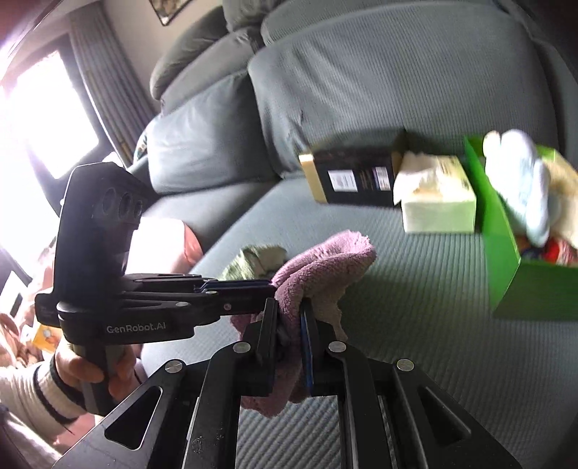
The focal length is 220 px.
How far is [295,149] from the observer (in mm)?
461

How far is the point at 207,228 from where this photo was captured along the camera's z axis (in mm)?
465

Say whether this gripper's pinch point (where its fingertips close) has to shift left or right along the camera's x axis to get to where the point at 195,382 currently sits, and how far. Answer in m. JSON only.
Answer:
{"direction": "left", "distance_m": 0.033}

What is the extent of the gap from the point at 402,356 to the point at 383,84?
0.39 meters

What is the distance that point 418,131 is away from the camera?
0.924 feet

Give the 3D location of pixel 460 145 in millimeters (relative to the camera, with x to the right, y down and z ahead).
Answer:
(280, -162, 249)

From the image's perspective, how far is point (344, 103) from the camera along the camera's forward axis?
0.34m

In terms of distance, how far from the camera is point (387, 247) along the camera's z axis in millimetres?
239

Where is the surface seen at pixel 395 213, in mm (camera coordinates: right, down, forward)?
(149, -45, 276)

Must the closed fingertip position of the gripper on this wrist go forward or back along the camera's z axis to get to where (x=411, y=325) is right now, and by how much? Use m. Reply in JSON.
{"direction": "forward", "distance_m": 0.033}

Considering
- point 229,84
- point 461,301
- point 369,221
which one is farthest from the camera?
point 229,84

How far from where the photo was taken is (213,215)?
496 mm

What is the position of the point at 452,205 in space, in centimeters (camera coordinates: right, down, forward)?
(17.7, -4.4, 18.8)

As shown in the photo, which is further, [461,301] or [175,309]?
[461,301]

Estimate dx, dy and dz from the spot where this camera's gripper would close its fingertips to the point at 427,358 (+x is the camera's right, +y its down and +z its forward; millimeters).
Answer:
(111, 53, 6)

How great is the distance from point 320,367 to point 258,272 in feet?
0.64

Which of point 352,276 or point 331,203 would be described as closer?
point 352,276

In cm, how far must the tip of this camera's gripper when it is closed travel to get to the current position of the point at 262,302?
1.8

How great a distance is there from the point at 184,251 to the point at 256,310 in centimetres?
33.8

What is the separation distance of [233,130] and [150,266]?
38.8 centimetres

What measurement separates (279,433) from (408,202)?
0.837ft

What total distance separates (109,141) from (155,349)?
5.004ft

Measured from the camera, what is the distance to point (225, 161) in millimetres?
550

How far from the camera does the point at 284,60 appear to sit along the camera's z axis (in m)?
0.35

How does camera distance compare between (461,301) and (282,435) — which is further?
(461,301)

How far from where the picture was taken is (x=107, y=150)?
104.5 centimetres

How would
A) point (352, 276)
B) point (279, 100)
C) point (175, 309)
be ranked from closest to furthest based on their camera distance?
point (175, 309), point (352, 276), point (279, 100)
